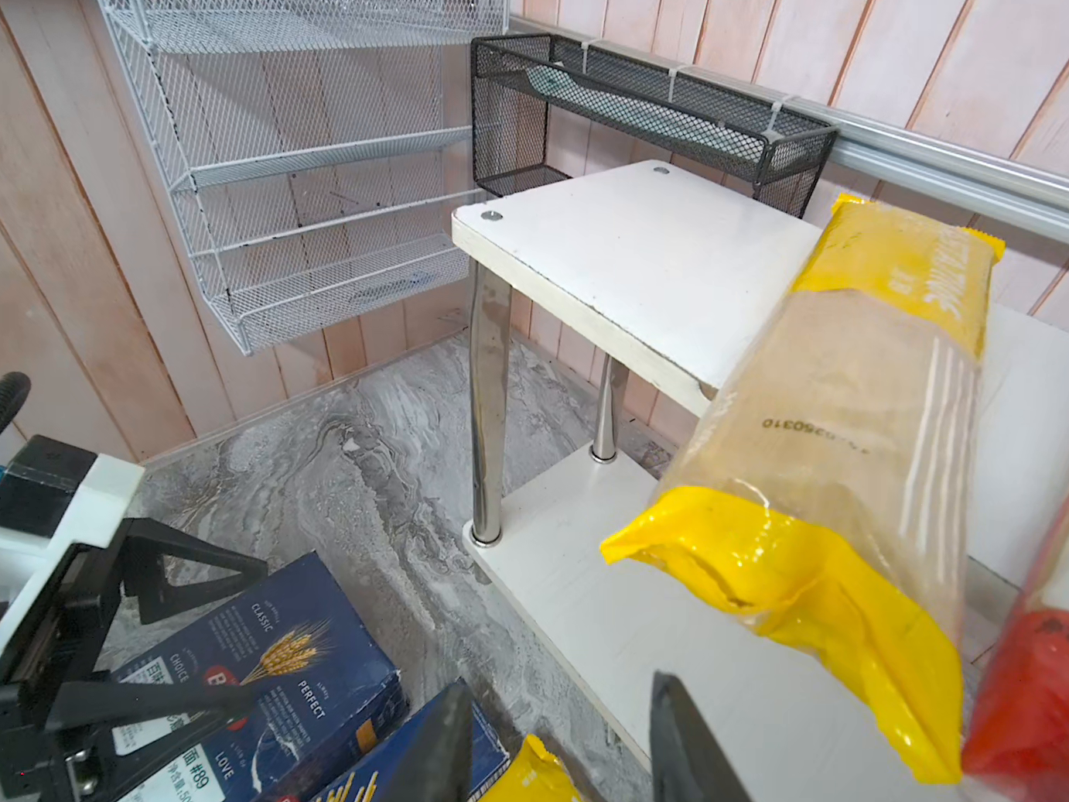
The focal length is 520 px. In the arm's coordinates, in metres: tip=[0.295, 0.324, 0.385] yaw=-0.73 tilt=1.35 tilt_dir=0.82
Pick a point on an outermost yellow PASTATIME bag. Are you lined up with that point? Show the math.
Outermost yellow PASTATIME bag: pixel (809, 502)
Where the gripper would land if it went straight down: (555, 755)
Gap right in the picture ≈ 0.061 m
Gap up in the picture ≈ 0.046 m
Picture right, in the arm's axes = (cos(yaw), sin(yaw)) = (cos(-0.73), sin(-0.73)) = (0.745, -0.667)
Picture up, in the arm's axes = (-sin(yaw), cos(yaw)) = (0.667, 0.745)
Move = gap right × picture right + gap up × picture up = 0.061 × (0.745, -0.667) + 0.046 × (0.667, 0.745) = (0.076, -0.006) m
New position = tip + move = (0.295, 0.324) + (0.076, -0.006) = (0.371, 0.318) m
Length of the move = √(0.076² + (-0.006)²) = 0.076 m
Lined up (within 0.02 m)? 0.076 ≥ 0.02, so no
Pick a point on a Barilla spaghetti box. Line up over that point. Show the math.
Barilla spaghetti box: pixel (288, 641)
Where the gripper would land if it went straight down: (555, 755)
Gap right in the picture ≈ -0.184 m
Gap up in the picture ≈ 0.161 m
Picture right, in the arm's axes = (cos(yaw), sin(yaw)) = (cos(-0.73), sin(-0.73)) = (0.745, -0.667)
Picture up, in the arm's axes = (-sin(yaw), cos(yaw)) = (0.667, 0.745)
Move = gap right × picture right + gap up × picture up = -0.184 × (0.745, -0.667) + 0.161 × (0.667, 0.745) = (-0.030, 0.243) m
New position = tip + move = (0.295, 0.324) + (-0.030, 0.243) = (0.265, 0.567) m
Length of the move = √((-0.030)² + 0.243²) = 0.245 m
Lined up to begin with (within 0.02 m)? 0.245 ≥ 0.02, so no
